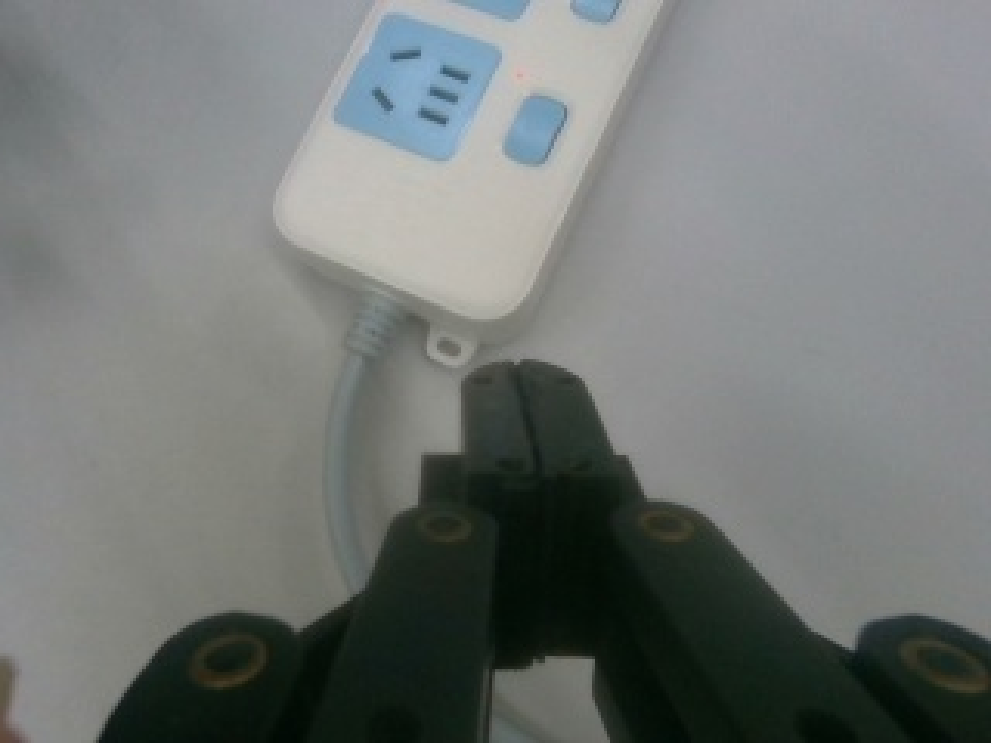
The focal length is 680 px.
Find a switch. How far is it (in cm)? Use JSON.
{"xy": [543, 116], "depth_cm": 16.6}
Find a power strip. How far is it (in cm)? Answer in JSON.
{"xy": [432, 187], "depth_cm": 16.5}
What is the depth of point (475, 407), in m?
0.101
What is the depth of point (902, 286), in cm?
17.9
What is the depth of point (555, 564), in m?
0.081
